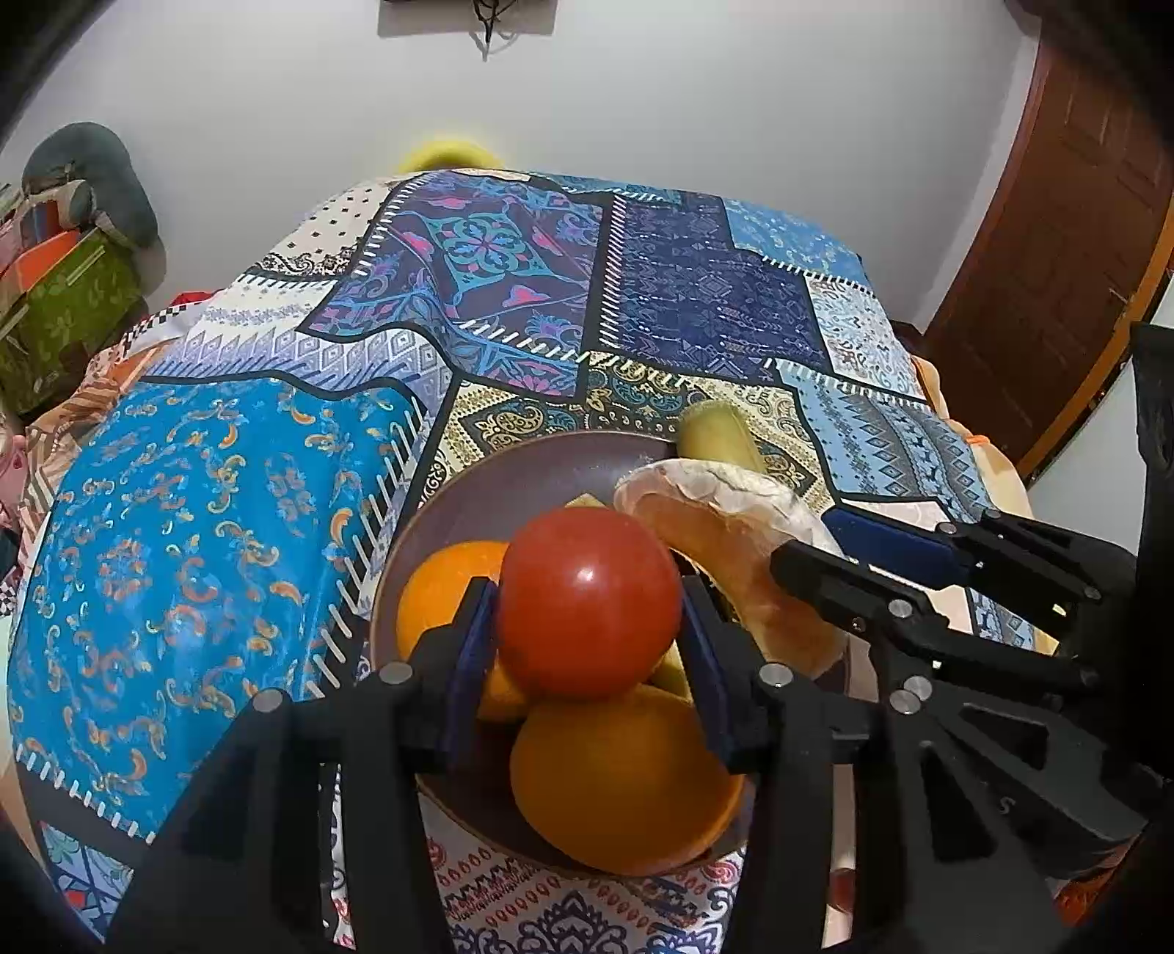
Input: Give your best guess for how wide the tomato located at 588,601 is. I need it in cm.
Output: ~4.1 cm
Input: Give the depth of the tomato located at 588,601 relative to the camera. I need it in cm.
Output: ~8.8 cm
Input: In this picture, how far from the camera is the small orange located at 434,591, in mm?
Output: ~129 mm
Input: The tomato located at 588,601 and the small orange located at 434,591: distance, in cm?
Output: ~6.3 cm
